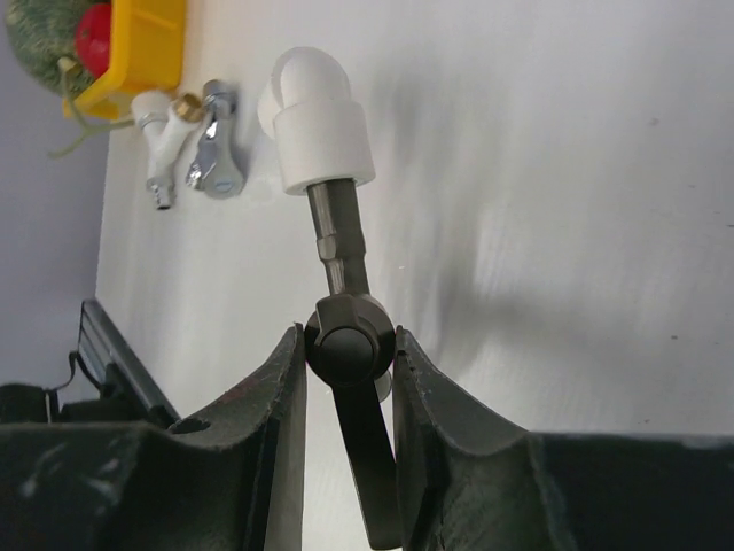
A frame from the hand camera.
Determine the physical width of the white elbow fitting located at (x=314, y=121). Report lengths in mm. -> Best guess: 37 millimeters.
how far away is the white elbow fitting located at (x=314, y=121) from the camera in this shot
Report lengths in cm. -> About 16.5 centimeters.
